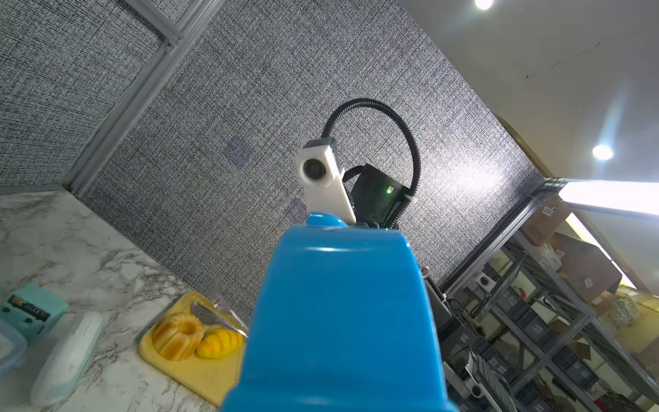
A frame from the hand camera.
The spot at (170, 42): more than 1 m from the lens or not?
Nope
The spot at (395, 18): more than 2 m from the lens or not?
Nope
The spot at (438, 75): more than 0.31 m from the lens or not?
Yep
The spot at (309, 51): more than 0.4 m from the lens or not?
Yep
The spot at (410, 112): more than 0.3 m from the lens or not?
Yep
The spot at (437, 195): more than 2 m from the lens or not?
Nope
